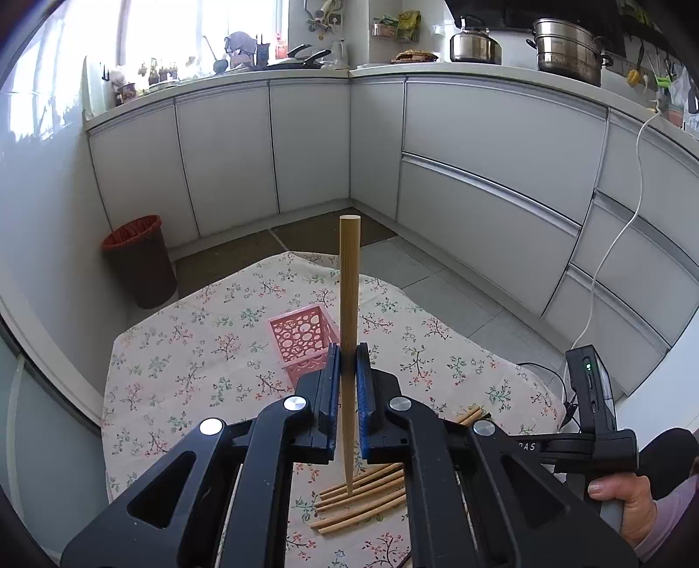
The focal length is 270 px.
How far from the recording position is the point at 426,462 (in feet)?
0.17

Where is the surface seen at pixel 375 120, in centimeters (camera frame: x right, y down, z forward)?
(10.8, -71.8, 101.1)

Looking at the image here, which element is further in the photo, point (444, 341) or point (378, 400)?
point (444, 341)

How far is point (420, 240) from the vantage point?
3.651 feet

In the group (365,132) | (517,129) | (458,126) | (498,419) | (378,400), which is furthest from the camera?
(365,132)

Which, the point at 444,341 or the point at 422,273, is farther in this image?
the point at 422,273

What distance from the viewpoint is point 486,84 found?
544 millimetres

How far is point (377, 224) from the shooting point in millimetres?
1336

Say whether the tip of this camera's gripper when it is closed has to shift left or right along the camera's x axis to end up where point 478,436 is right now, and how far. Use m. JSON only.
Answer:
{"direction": "right", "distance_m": 0.035}

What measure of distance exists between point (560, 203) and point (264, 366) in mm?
772

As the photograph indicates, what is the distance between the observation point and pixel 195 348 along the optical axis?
39.9 centimetres

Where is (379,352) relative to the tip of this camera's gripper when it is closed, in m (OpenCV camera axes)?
(0.046, 0.069, 0.279)

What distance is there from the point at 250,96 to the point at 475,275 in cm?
114.1

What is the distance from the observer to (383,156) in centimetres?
106.8

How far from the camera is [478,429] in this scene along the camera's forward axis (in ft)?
0.20

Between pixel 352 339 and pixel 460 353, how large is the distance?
35.1cm

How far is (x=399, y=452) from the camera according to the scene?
0.06 meters

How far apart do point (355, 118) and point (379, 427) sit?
133.8 centimetres

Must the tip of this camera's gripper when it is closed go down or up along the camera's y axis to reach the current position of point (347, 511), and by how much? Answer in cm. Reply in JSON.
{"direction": "down", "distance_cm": 21.7}

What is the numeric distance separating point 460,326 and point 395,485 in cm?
63.1

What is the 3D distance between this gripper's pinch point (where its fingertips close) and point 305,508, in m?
0.24

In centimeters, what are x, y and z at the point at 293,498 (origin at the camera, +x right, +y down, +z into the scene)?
(-6.5, 24.4, 23.2)

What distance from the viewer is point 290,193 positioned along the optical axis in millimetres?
1228

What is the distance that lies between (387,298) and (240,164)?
914 mm

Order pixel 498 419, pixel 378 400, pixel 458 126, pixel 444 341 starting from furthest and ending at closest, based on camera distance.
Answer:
pixel 458 126 → pixel 444 341 → pixel 498 419 → pixel 378 400

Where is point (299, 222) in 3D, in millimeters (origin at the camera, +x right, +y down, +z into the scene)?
(-261, -326, 1346)

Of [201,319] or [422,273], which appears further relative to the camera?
[422,273]
